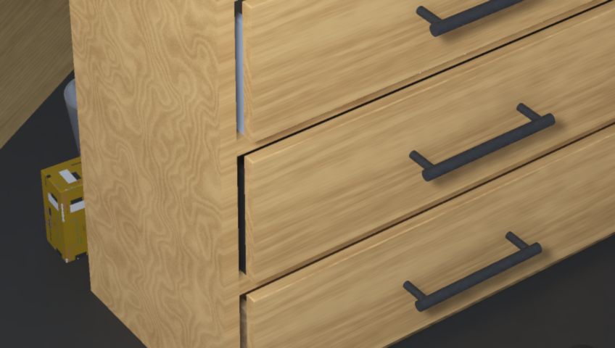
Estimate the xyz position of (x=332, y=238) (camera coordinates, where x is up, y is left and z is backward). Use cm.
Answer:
(-5.5, -2.1, -167.6)

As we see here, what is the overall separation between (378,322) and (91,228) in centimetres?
28.2

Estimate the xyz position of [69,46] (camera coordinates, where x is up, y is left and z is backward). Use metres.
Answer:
(0.237, 0.442, -3.683)

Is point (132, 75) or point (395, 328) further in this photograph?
point (395, 328)

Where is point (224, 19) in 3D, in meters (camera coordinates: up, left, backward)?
(0.116, 0.062, -1.487)

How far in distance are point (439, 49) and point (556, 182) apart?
0.839ft

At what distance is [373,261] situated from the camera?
67.96 inches

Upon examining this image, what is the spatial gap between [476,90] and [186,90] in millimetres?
271

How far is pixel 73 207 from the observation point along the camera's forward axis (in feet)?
6.18

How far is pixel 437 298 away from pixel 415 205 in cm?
9.0

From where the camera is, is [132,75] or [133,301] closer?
[132,75]

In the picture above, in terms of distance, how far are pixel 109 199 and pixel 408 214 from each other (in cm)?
26.8

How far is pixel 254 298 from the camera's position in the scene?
5.441ft

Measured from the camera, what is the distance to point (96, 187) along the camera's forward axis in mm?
1784

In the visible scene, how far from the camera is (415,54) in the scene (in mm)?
1622

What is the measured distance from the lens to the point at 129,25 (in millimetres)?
1610

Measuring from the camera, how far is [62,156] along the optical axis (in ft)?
6.74

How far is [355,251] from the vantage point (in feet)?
5.61

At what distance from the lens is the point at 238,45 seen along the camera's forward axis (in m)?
1.52

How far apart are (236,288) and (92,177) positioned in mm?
211
